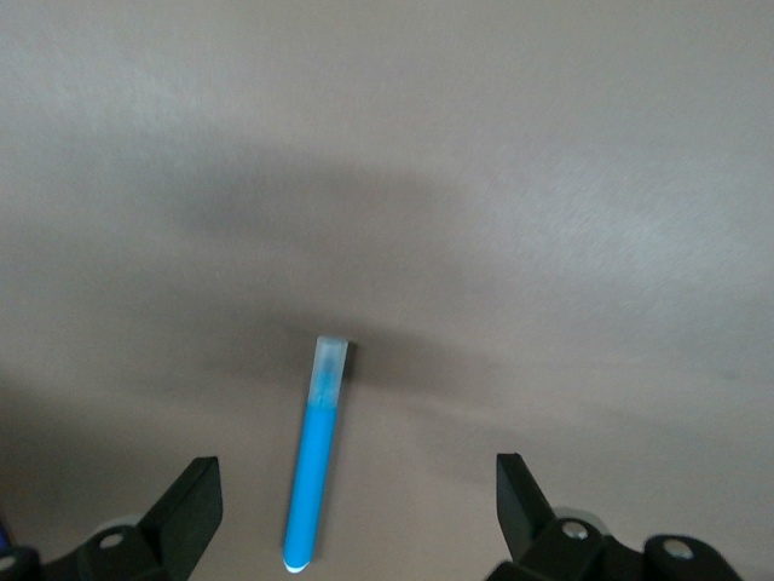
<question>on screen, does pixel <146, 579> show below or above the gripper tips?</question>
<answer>below</answer>
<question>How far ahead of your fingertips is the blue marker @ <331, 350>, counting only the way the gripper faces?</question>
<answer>about 3 in</answer>
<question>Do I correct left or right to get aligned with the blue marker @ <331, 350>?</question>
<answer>left</answer>
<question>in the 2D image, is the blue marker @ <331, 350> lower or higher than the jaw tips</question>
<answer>higher</answer>
